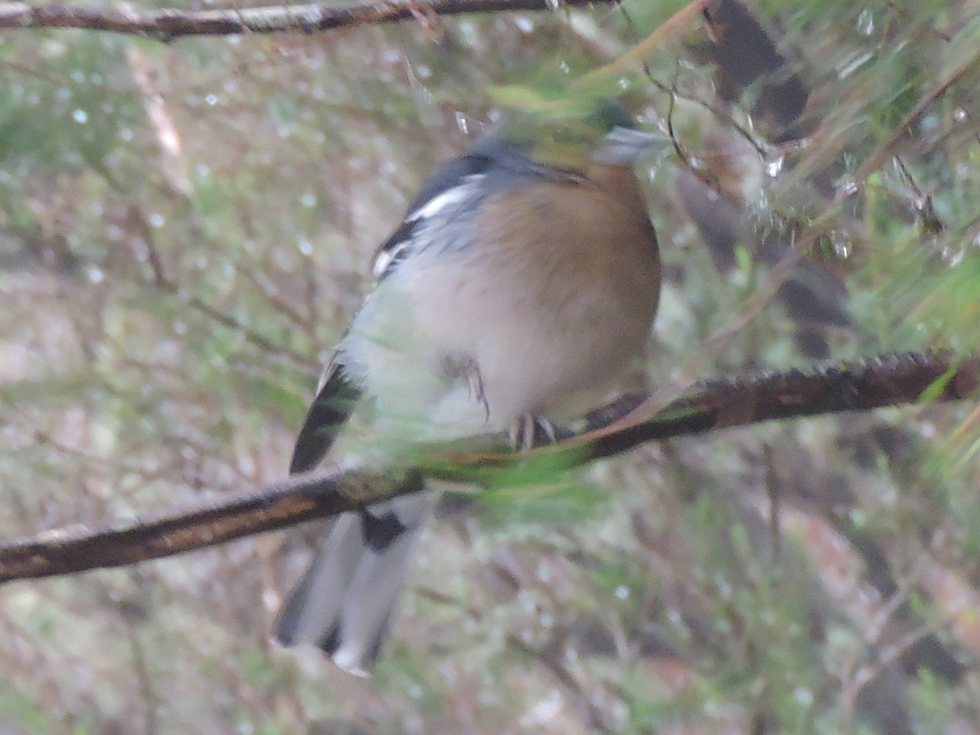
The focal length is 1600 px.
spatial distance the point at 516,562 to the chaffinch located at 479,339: 15.0cm
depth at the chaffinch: 35.0cm
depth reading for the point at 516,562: 48.5cm
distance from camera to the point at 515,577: 48.3cm
